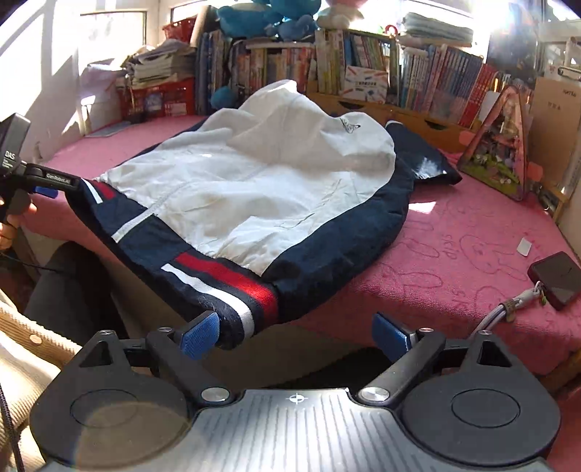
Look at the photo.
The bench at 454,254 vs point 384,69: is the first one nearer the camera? Yes.
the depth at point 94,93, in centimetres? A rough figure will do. 66 cm.
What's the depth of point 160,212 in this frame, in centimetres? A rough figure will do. 27 cm.
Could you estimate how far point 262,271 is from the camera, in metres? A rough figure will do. 0.21 m.
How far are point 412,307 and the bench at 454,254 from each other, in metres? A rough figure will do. 0.11 m.
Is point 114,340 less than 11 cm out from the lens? Yes.
